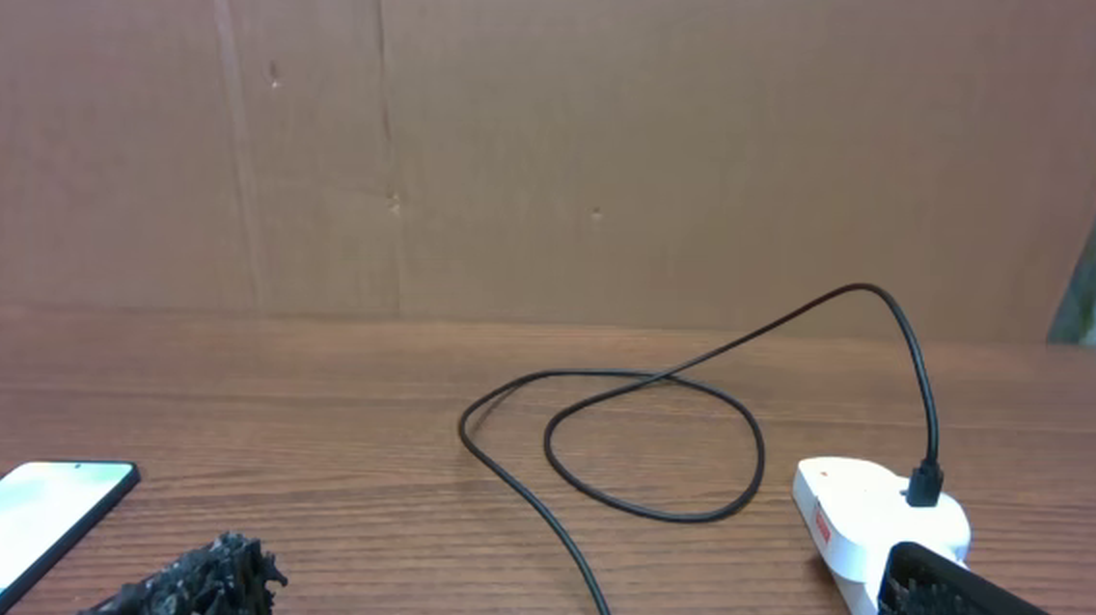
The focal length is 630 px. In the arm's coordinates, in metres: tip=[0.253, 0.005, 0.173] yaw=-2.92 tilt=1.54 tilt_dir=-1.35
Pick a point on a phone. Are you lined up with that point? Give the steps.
Phone: at (37, 509)
Spot straight below the gripper: below the picture
Gap right in the picture ≈ -0.304 m
Gap up in the picture ≈ 0.203 m
Picture right, in the arm's axes = (cos(yaw), sin(yaw)) = (cos(-2.92), sin(-2.92)) = (-0.976, -0.220)
Picture up, in the arm's axes = (-sin(yaw), cos(yaw)) = (0.220, -0.976)
Move = gap right * picture right + gap up * picture up = -0.304 * (-0.976, -0.220) + 0.203 * (0.220, -0.976) = (0.341, -0.131) m
Goal = tip + move = (0.253, 0.005) + (0.341, -0.131) = (0.594, -0.126) m
Distance to move = sqrt(0.341^2 + (-0.131)^2) = 0.365 m
Lined up (within 0.02 m)? 0.365 >= 0.02, so no
